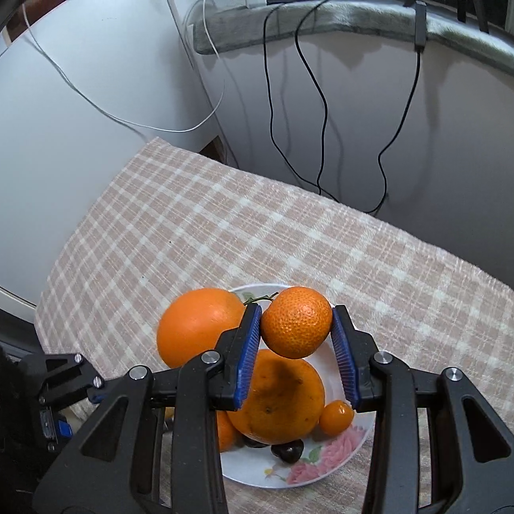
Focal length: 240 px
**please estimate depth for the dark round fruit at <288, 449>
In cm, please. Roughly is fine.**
roughly 14 cm

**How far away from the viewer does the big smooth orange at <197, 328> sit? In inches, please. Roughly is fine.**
roughly 6 in

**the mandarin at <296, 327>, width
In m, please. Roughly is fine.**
roughly 0.03 m

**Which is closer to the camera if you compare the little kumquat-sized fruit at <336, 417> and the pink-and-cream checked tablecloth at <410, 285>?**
the little kumquat-sized fruit

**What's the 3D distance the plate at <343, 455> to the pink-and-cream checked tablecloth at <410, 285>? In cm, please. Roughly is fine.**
roughly 17 cm

